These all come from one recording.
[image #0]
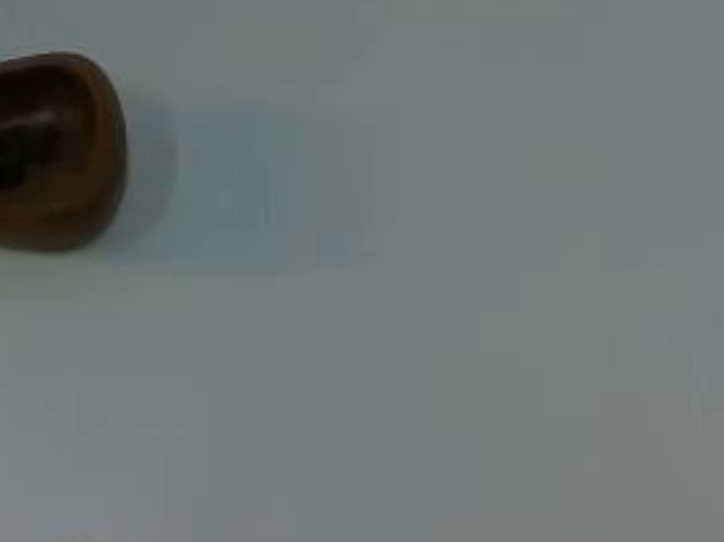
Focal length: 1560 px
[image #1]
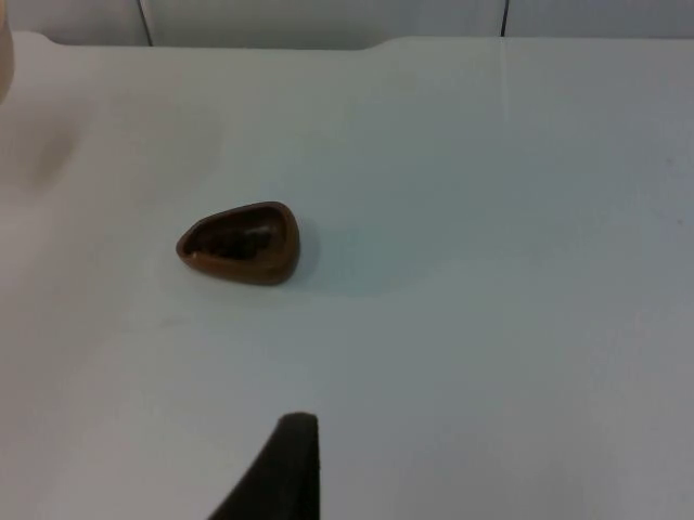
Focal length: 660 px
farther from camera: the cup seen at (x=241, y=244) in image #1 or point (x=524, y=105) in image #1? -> point (x=524, y=105) in image #1
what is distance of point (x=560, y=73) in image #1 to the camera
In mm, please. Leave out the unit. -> 680
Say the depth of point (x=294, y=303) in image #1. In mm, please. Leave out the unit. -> 497
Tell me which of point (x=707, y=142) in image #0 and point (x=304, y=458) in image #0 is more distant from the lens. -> point (x=707, y=142) in image #0
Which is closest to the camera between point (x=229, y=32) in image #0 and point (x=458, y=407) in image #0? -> point (x=458, y=407) in image #0
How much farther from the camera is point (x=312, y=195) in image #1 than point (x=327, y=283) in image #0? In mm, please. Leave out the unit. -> 77
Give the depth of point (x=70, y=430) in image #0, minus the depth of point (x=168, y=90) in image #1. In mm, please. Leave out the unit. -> -225
